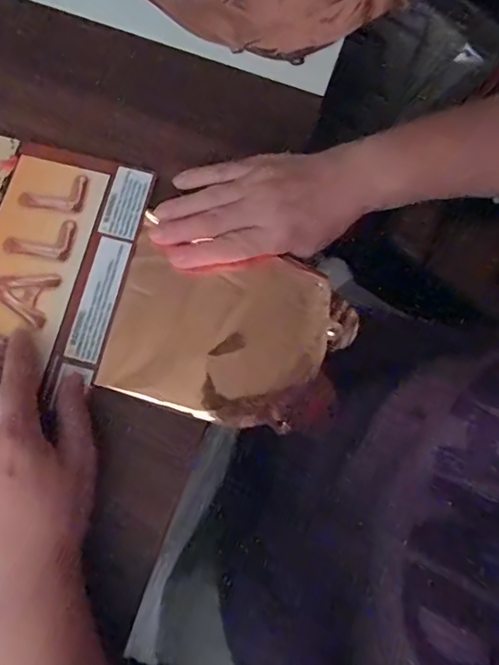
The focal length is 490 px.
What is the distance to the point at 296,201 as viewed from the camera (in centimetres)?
34.3

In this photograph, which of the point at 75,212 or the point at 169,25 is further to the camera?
the point at 169,25

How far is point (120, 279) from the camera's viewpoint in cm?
34.8

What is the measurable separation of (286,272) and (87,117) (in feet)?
0.680

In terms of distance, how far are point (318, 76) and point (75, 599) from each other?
1.384ft

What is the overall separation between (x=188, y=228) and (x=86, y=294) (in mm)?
89

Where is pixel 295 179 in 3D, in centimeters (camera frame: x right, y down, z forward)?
(3.3, -11.4, 34.5)

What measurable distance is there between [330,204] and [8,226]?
24.0 centimetres

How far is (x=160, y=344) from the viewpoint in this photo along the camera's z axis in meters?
0.350

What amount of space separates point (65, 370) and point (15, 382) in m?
0.034

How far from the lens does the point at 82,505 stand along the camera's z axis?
30.2 cm

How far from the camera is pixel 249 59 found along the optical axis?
1.307ft

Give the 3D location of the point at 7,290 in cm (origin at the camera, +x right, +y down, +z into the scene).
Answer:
(-17.5, -3.2, 33.2)

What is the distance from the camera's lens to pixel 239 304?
359 millimetres

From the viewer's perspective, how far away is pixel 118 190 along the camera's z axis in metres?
0.353

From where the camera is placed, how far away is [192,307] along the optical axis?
0.356m

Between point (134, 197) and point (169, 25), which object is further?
point (169, 25)

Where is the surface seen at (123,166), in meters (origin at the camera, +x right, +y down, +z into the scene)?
(-0.099, -0.132, 0.356)

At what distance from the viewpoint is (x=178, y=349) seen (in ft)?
1.156

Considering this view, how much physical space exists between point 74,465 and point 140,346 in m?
0.087
